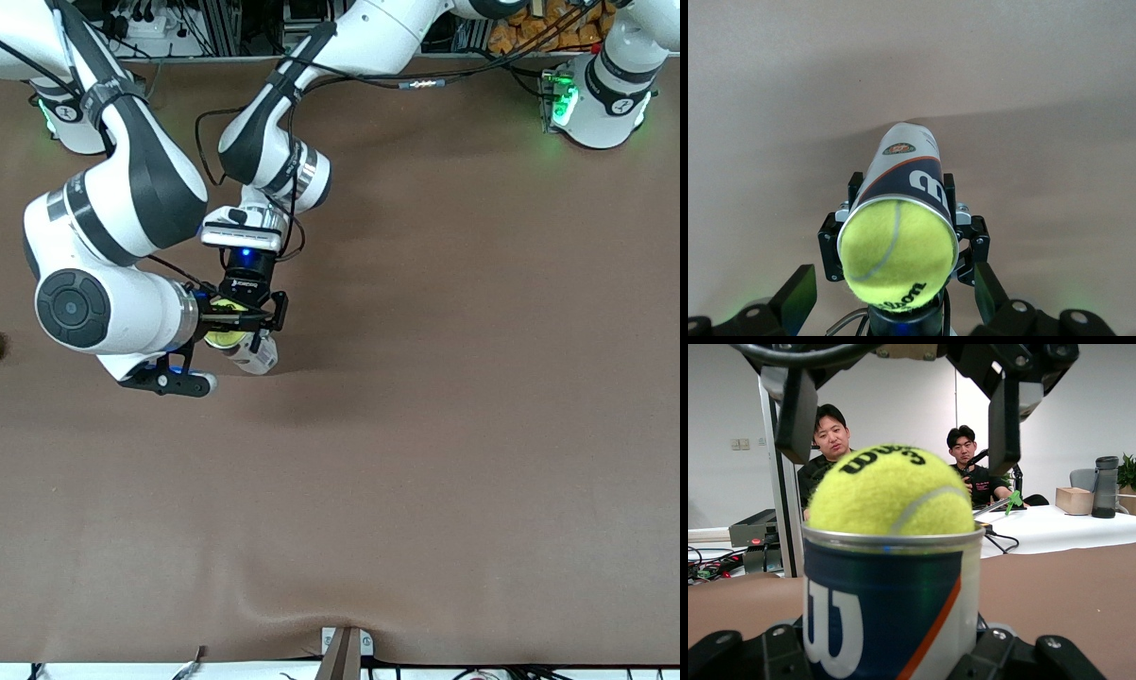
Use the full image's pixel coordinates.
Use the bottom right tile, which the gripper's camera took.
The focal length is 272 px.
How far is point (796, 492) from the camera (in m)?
0.528
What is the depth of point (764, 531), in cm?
62.7
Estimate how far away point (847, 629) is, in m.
0.084
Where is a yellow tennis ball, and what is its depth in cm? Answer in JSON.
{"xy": [891, 491], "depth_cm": 8.6}
